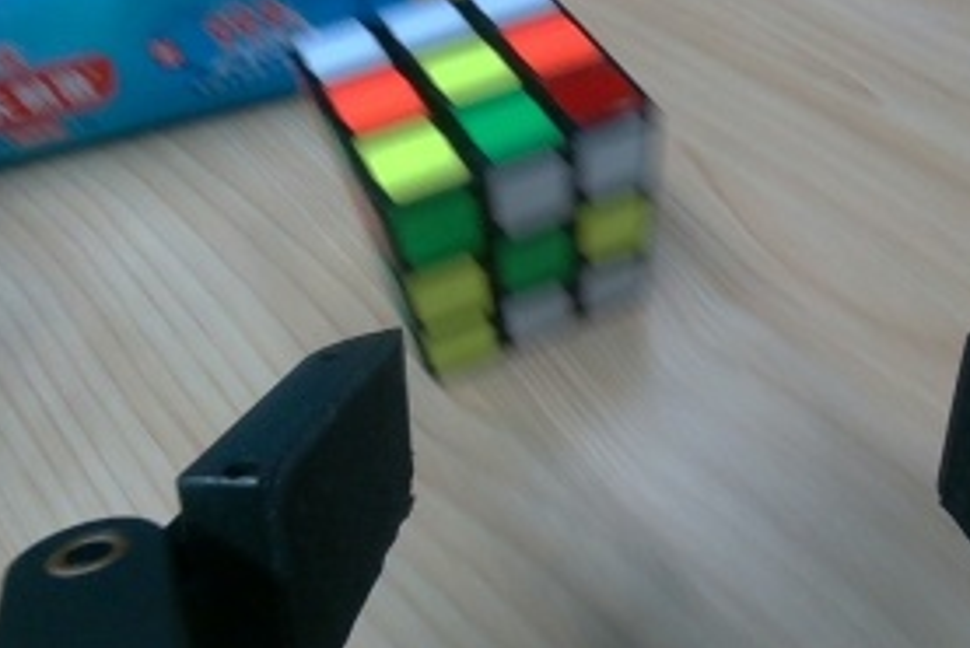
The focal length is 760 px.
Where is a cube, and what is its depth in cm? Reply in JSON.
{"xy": [492, 117], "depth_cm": 14.2}
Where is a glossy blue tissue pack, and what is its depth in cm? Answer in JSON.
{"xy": [57, 40], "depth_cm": 19.0}
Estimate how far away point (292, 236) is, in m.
0.20
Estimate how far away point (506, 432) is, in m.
0.17
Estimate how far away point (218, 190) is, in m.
0.21
